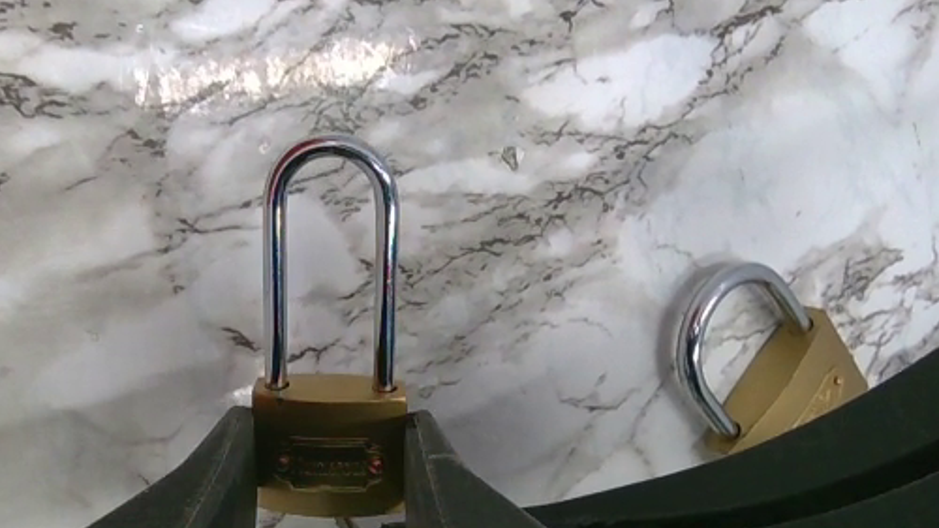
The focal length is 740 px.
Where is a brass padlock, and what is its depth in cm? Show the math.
Pixel: (329, 429)
Opposite edges: (265, 326), (395, 326)
Size in the image = 395 − 265 = 130 px
Actual size ≈ 2.4 cm
Depth = focal length × actual size / size in the image = 740 × 2.4 / 130 = 13.7 cm
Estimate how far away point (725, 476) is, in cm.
14.1
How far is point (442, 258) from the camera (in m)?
0.203
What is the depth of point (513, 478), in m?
0.230
